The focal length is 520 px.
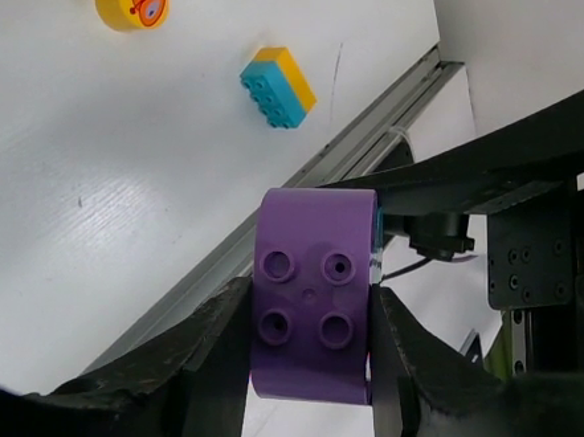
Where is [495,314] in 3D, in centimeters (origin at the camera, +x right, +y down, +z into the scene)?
(43.2, 20.3, 106.4)

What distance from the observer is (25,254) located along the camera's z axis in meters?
0.363

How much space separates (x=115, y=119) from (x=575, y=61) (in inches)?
23.49

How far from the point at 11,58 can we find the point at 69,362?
215 millimetres

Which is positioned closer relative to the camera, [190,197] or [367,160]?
[190,197]

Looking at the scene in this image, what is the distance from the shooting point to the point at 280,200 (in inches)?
5.79

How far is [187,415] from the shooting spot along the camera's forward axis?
0.077 metres

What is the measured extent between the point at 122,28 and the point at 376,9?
0.336 m

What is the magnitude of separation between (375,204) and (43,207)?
29.5 centimetres

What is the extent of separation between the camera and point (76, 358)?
0.400 m

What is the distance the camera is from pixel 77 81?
0.372 meters

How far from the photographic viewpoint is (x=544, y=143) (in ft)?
0.487

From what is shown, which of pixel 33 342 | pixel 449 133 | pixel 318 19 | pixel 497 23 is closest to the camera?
pixel 33 342

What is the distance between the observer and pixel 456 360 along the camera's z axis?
0.279 feet

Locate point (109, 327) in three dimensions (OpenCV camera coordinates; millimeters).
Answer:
(-143, 86, 417)

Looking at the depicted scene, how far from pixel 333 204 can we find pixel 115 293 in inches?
12.50

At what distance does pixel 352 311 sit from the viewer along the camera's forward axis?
136 millimetres

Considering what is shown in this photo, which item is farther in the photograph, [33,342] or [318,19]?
[318,19]

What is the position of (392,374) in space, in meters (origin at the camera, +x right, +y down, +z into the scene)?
(0.016, 0.025, 0.081)

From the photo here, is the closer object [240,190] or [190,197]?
[190,197]

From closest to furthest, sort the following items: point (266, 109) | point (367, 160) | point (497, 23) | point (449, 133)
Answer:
1. point (266, 109)
2. point (367, 160)
3. point (497, 23)
4. point (449, 133)

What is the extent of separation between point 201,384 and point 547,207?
0.143 meters

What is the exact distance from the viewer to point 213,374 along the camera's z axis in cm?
9.4
